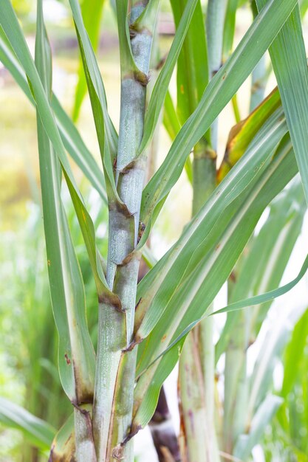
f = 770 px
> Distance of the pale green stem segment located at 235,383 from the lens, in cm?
The depth is 140.1 centimeters.
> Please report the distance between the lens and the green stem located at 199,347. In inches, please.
It's about 48.9 inches away.
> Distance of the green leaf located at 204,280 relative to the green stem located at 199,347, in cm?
Best guess: 16.2 centimeters.
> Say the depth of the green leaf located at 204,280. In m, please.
Around 1.130 meters.
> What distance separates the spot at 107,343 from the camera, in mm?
I'd estimate 1034 millimeters.
